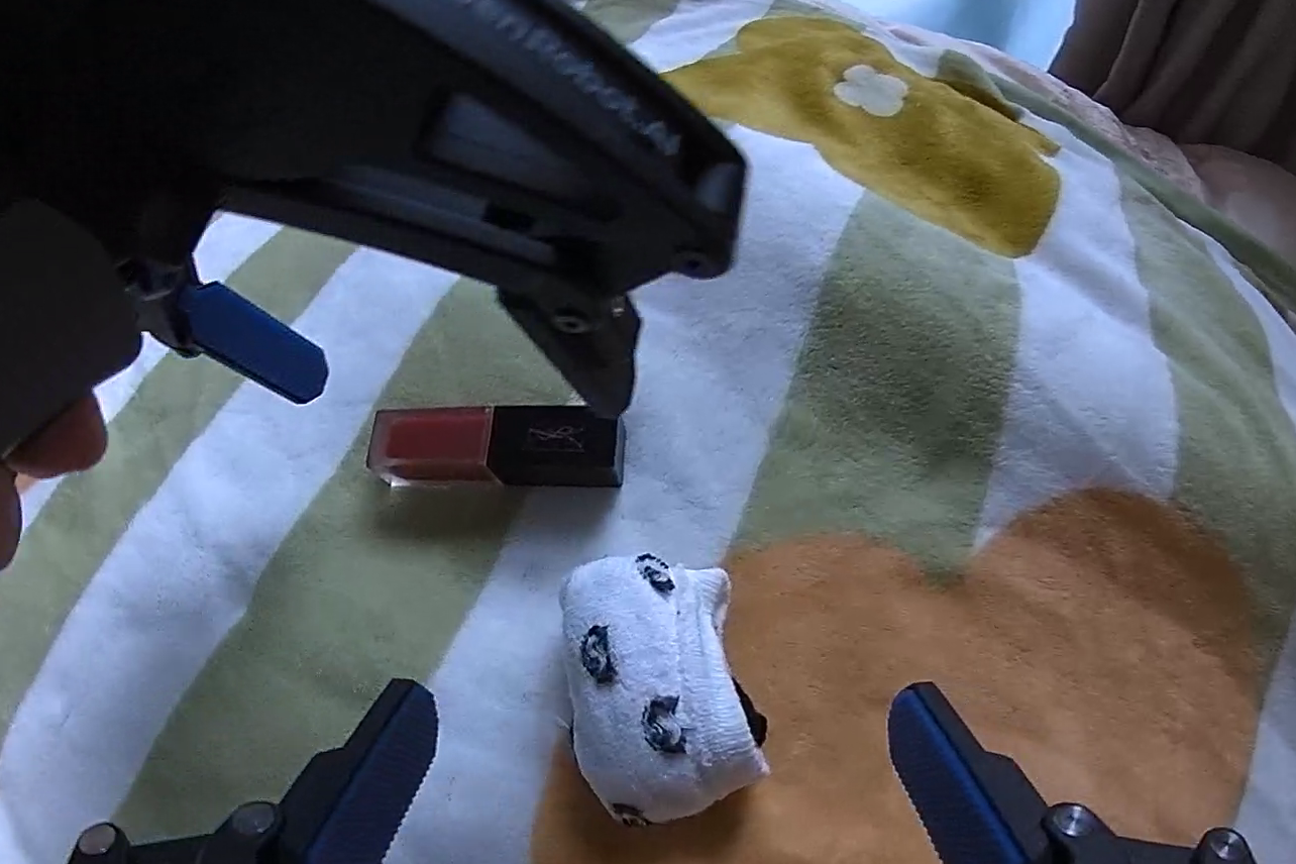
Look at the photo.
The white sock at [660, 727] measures 3.8 centimetres across.
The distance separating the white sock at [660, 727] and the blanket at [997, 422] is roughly 14.2 centimetres.
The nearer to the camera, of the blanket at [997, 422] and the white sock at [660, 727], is the white sock.
